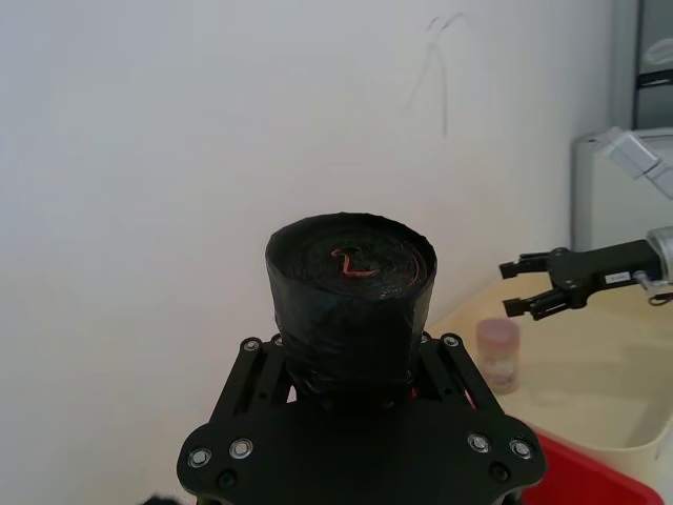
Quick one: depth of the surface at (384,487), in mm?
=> About 99 mm.
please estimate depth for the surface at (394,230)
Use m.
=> Approximately 0.14 m.
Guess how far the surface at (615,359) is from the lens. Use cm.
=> 54 cm from the camera.
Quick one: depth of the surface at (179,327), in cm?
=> That's 32 cm.
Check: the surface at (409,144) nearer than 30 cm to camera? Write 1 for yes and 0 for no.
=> 0
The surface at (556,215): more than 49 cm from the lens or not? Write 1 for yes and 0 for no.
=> 1
